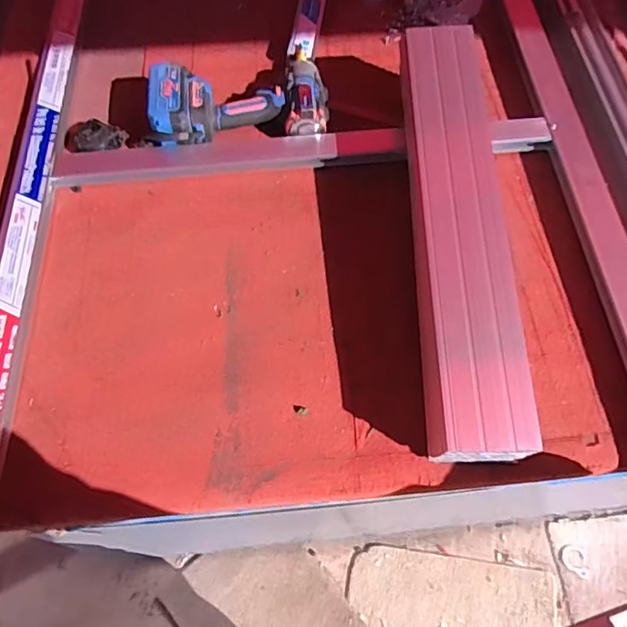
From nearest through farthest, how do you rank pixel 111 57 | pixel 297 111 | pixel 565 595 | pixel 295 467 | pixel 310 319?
pixel 295 467, pixel 310 319, pixel 297 111, pixel 111 57, pixel 565 595

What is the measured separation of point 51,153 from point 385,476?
629 mm

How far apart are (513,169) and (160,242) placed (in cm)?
51.1

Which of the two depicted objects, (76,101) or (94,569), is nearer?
(76,101)

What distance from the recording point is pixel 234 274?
71.1 centimetres

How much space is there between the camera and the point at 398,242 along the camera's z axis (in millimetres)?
705

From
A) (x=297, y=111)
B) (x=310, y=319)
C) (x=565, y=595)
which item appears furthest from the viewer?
(x=565, y=595)

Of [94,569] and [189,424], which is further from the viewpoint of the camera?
[94,569]

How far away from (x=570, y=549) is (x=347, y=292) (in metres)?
0.926

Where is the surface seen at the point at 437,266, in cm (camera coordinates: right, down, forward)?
(13.6, -5.2, 59.5)

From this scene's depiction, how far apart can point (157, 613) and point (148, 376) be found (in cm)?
80.4

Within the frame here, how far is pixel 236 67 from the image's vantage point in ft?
2.844

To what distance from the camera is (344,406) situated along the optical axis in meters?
0.627

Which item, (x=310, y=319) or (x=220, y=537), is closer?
(x=310, y=319)

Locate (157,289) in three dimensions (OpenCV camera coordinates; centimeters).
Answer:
(-20.5, -3.1, 70.9)

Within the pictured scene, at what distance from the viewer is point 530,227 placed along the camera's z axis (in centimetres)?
73.1

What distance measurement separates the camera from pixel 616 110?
755mm

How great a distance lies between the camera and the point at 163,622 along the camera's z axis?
1.188 metres

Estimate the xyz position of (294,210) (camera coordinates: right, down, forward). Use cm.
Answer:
(-2.7, -14.4, 75.4)

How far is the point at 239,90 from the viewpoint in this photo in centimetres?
85.5

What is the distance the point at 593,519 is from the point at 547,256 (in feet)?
2.706

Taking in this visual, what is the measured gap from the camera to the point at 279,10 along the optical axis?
90.0cm

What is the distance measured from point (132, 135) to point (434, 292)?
521mm
